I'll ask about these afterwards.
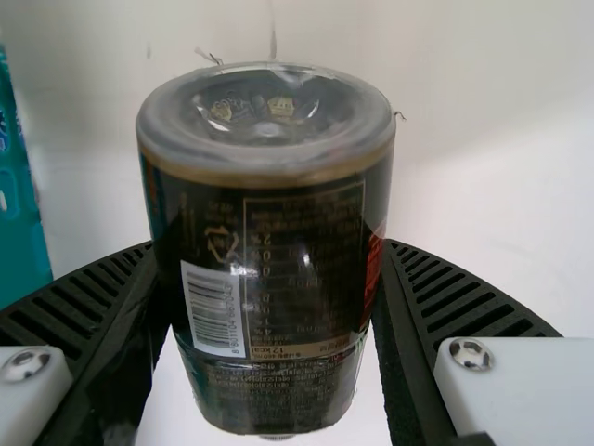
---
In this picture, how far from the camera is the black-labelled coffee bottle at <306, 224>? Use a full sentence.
Measured from the camera, the black-labelled coffee bottle at <306, 224> is 81mm away.
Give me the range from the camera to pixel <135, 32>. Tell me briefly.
The distance between the lens and pixel <135, 32> is 163mm.
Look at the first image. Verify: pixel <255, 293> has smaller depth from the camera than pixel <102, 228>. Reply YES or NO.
YES.
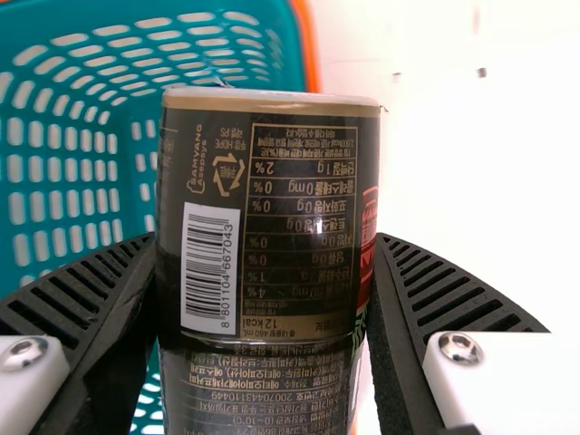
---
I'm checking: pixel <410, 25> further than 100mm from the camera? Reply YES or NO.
YES.
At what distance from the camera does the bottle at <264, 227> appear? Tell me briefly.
The bottle at <264, 227> sits 82mm from the camera.
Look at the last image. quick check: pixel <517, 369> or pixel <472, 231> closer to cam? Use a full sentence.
Out of pixel <517, 369> and pixel <472, 231>, closest to the camera is pixel <517, 369>.
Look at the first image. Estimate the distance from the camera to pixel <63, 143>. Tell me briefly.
The camera is separated from pixel <63, 143> by 176mm.
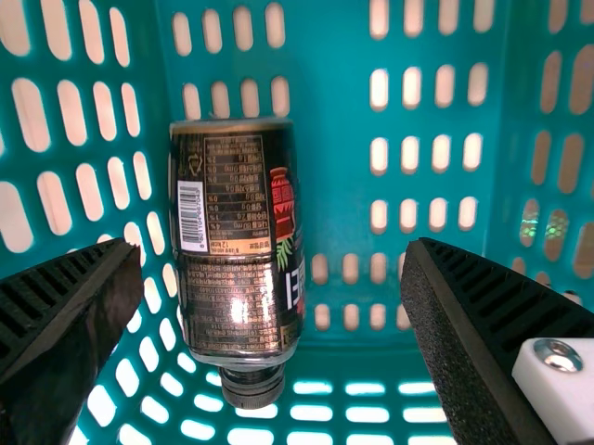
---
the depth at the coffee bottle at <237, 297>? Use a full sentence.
The distance between the lens and the coffee bottle at <237, 297> is 175mm.
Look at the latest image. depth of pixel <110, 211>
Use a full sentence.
Seen from the camera, pixel <110, 211> lies at a depth of 171mm.
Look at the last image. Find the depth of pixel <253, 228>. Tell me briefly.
Pixel <253, 228> sits 166mm from the camera.
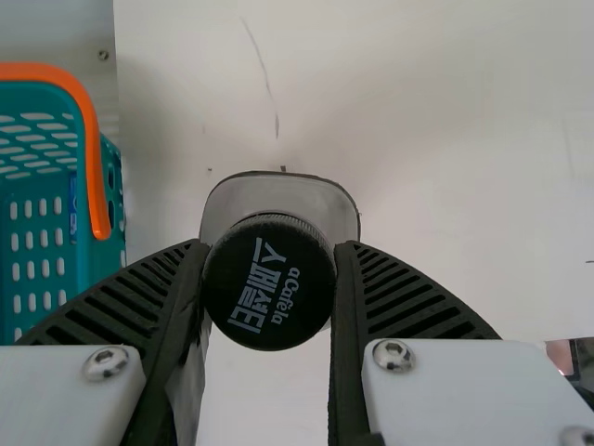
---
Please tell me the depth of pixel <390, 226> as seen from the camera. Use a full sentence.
The distance between the camera and pixel <390, 226> comes out to 282mm.
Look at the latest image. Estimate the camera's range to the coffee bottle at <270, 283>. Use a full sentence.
As far as I can tell, the coffee bottle at <270, 283> is 102mm from the camera.
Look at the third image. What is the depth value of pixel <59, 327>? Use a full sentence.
Relative to the camera, pixel <59, 327> sits at a depth of 76mm.
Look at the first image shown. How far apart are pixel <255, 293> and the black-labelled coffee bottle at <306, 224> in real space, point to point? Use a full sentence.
The estimated distance from the black-labelled coffee bottle at <306, 224> to pixel <255, 293> is 20mm.
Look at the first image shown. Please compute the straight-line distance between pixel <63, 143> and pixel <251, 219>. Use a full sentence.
The vector from pixel <63, 143> to pixel <251, 219> has a length of 148mm.
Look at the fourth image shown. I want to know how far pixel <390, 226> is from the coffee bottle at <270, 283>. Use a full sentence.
The direct distance between pixel <390, 226> and the coffee bottle at <270, 283> works out to 197mm.
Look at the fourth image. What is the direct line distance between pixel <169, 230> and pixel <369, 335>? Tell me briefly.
Pixel <169, 230> and pixel <369, 335> are 233mm apart.
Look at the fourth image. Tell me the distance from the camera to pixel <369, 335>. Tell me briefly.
From the lens, pixel <369, 335> is about 80mm away.
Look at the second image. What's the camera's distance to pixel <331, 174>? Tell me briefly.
Looking through the camera, pixel <331, 174> is about 85mm away.
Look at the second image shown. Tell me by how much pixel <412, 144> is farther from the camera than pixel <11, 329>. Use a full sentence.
How much farther pixel <412, 144> is than pixel <11, 329> from the camera: 177mm.
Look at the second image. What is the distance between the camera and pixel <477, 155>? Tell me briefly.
The photo places pixel <477, 155> at a depth of 247mm.
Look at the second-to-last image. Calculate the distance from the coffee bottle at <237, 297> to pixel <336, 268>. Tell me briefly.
Straight-line distance, the coffee bottle at <237, 297> to pixel <336, 268>: 85mm.
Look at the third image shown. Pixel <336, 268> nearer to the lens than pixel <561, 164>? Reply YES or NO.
NO.
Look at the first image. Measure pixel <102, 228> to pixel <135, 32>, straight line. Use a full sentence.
A straight line from pixel <102, 228> to pixel <135, 32> would be 96mm long.
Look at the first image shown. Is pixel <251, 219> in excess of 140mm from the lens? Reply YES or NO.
NO.
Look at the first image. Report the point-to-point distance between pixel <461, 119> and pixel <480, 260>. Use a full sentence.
The segment joining pixel <461, 119> and pixel <480, 260> has a length of 72mm.
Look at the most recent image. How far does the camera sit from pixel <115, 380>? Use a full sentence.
The distance between the camera and pixel <115, 380> comes out to 62mm.
